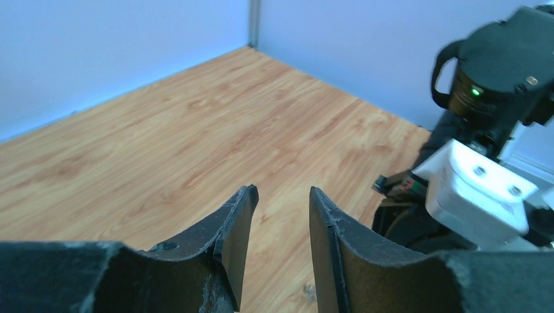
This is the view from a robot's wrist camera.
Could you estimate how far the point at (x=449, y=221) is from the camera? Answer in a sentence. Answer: It's roughly 15.6 cm from the lens.
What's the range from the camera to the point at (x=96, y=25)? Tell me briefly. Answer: Close to 61.0 cm.
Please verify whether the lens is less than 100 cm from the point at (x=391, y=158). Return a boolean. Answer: True
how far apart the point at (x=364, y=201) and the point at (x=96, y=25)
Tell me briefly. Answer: 68.3 cm
